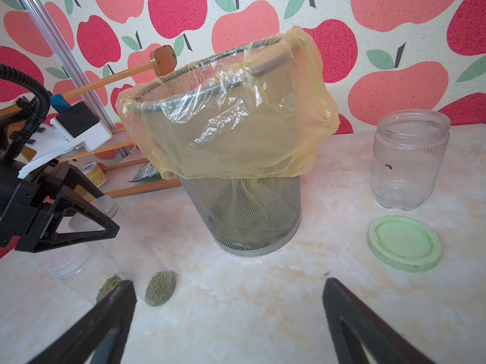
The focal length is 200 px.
Give me the range from the camera to the jar at (412,135). [centimeters] Answer in JSON.

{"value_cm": 26.2}

If we only count the gripper's forward direction, how far is the pale green round lid at (404,243) from the fingertips? [centimeters] Answer in JSON.

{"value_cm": 15.2}

Which direction and how far sideways to align the fingertips with the pale green round lid at (404,243)? [centimeters] Answer in JSON. Use signs: + is right.

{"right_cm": 24.4}

Which way should I jog the tool to line it up with the jar at (412,135), left or right? Answer in JSON.

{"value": "right"}

